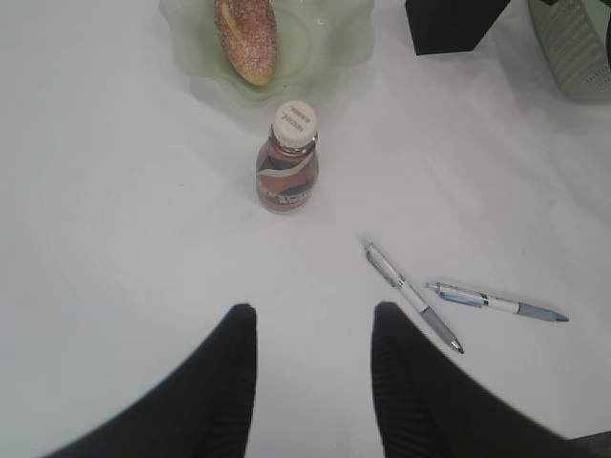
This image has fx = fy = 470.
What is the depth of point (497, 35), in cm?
56.8
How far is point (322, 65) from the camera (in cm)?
52.9
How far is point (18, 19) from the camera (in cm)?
50.9
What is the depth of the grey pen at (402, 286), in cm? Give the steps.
Physical span ~ 13.9 cm
Opposite edges: (366, 246), (463, 352)
Span in the image = sqrt((463 - 366)**2 + (352 - 246)**2) = 144 px
Distance = focal length * physical span / span in the image = 470 * 13.9 / 144 = 45.4 cm
